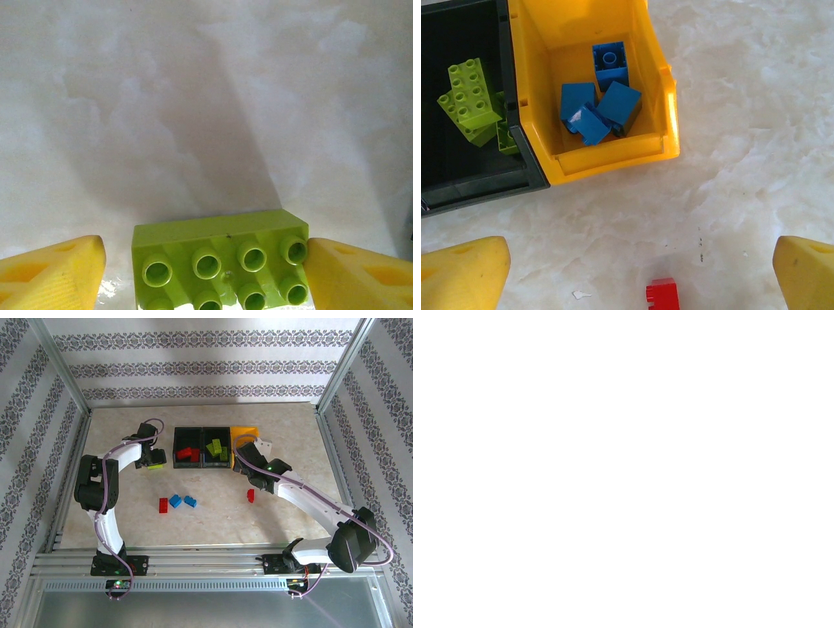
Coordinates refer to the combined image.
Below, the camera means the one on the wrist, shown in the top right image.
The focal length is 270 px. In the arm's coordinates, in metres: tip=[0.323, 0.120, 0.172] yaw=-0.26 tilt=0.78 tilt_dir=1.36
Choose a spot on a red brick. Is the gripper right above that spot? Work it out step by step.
Red brick: at (662, 295)
Spot straight below the gripper: (650, 244)
Error right in the image ≈ 0.010 m
Error up in the image ≈ -0.038 m
Image right, in the arm's axes = (cos(yaw), sin(yaw)) = (cos(-0.26), sin(-0.26)) = (0.966, -0.257)
Image up, in the arm's axes = (-sin(yaw), cos(yaw)) = (0.257, 0.966)
Move = error right * image right + error up * image up = 0.010 * (0.966, -0.257) + (-0.038) * (0.257, 0.966) = (0.000, -0.039) m
Target = tip + move = (0.323, 0.120) + (0.000, -0.039) = (0.323, 0.081) m
Length of the move = sqrt(0.000^2 + (-0.039)^2) = 0.039 m
Lined up (within 0.02 m)? 0.039 >= 0.02, so no
